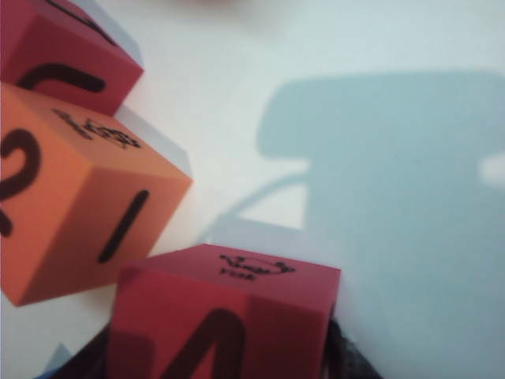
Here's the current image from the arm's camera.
[request] how much to move the arm left or right and up or down so it lines up with the orange block near (90,197)
I need it in cm. Reply in plain English.
[reply] The planar move that aligns the end effector with the orange block near (90,197) is 4.0 cm left and 2.5 cm up.
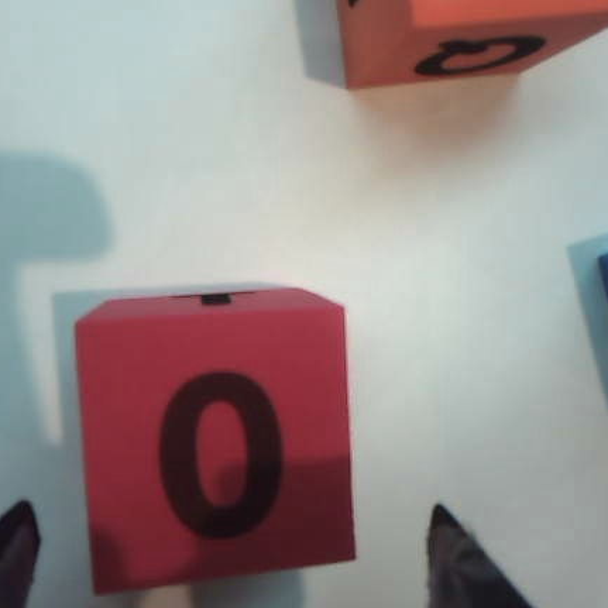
[request] how much to move the arm left or right and up or down so it lines up with the orange block near (436,4)
I need it in cm. Reply in plain English.
[reply] The planar move that aligns the end effector with the orange block near (436,4) is 3.6 cm right and 6.4 cm up.
